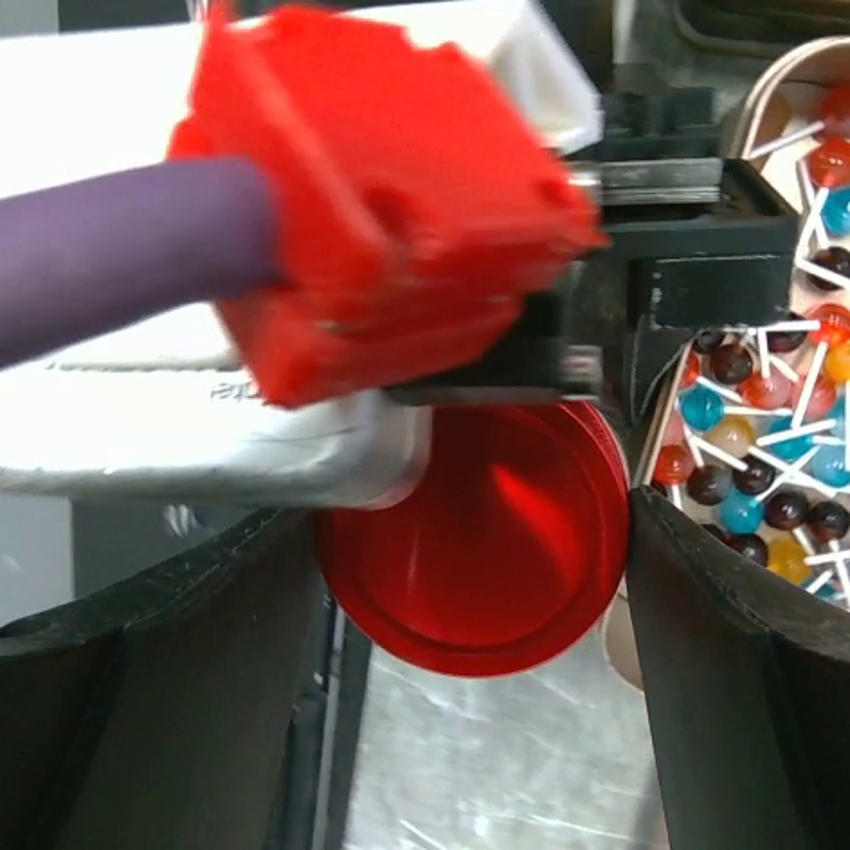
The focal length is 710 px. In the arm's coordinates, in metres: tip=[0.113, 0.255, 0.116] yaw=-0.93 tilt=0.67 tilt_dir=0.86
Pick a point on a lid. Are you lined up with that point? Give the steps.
Lid: pixel (474, 544)
Where the gripper would land, going straight down: (471, 502)
Gap right in the picture ≈ 0.003 m
Gap up in the picture ≈ -0.005 m
Picture right, in the arm's axes = (cos(yaw), sin(yaw)) = (cos(-0.93), sin(-0.93)) = (0.598, -0.802)
Picture up, in the arm's axes = (-sin(yaw), cos(yaw)) = (0.802, 0.598)
Move = gap right * picture right + gap up * picture up = 0.003 * (0.598, -0.802) + (-0.005) * (0.802, 0.598) = (-0.002, -0.005) m
Goal = tip + move = (0.113, 0.255) + (-0.002, -0.005) = (0.111, 0.250) m
Distance to move = sqrt((-0.002)^2 + (-0.005)^2) = 0.005 m
Lined up (within 0.02 m)? 0.005 < 0.02, so yes
